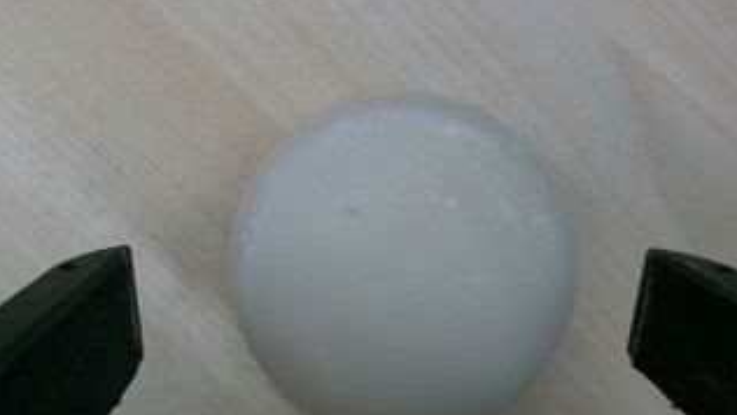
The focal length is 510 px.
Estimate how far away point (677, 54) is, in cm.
12.1
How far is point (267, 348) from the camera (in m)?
0.093
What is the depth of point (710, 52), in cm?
12.1
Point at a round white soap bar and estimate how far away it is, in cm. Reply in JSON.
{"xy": [404, 255], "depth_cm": 8.8}
